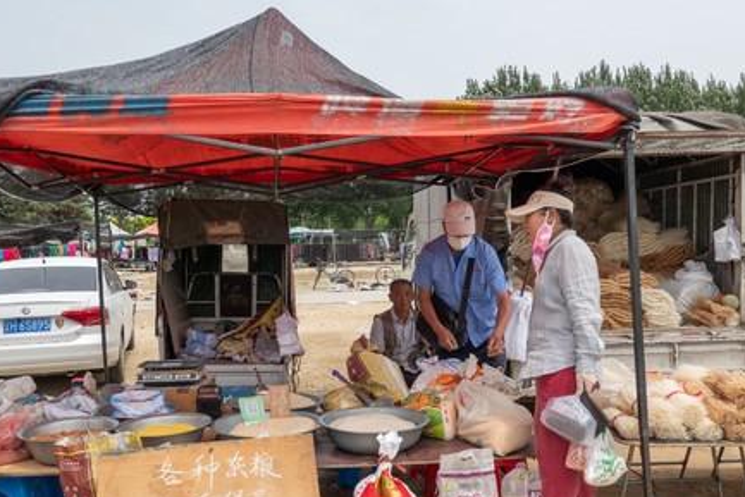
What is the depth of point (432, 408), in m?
3.693
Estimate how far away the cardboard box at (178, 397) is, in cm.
414.8
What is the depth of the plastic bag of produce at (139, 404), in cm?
398.0
